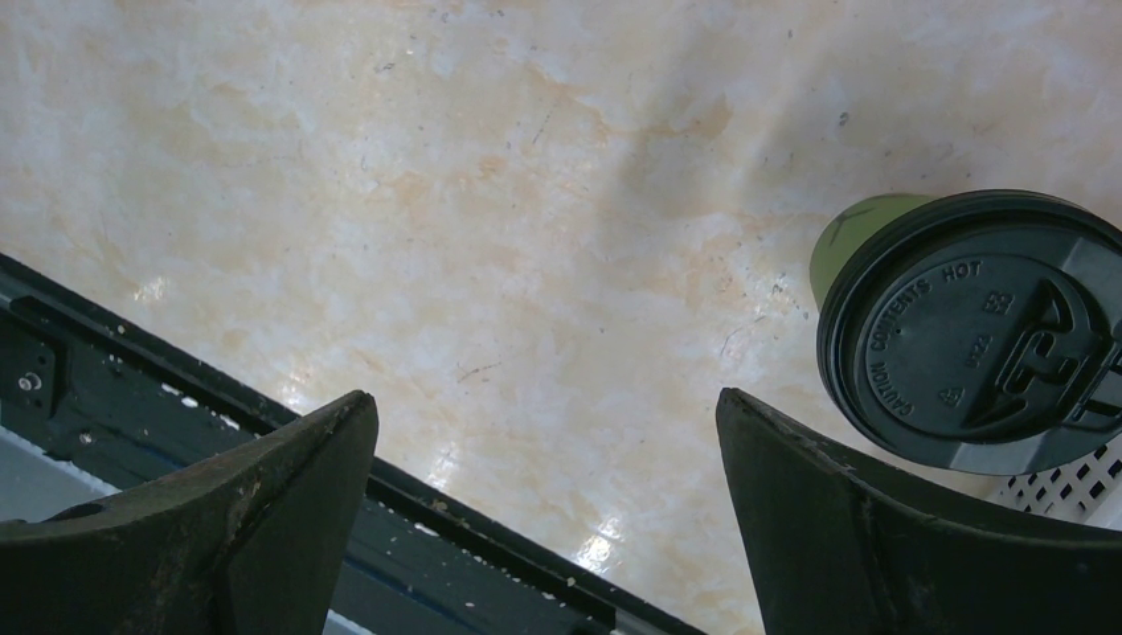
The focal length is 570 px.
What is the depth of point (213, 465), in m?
0.094
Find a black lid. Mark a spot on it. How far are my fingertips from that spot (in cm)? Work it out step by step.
Where the fingertips would meet: at (546, 400), depth ≈ 14.9 cm
Black lid: at (971, 347), depth ≈ 16.8 cm
Forward = object depth - fingertip depth = 16.8 - 14.9 = 1.9 cm
Right of the fingertips ≈ 12.6 cm
Down from the fingertips ≈ -1.3 cm
Straight-line distance = √(forward² + right² + down²) = √(1.9² + 12.6² + (-1.3)²) = 12.8 cm
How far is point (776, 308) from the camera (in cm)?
29.3
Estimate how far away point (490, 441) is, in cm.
35.8
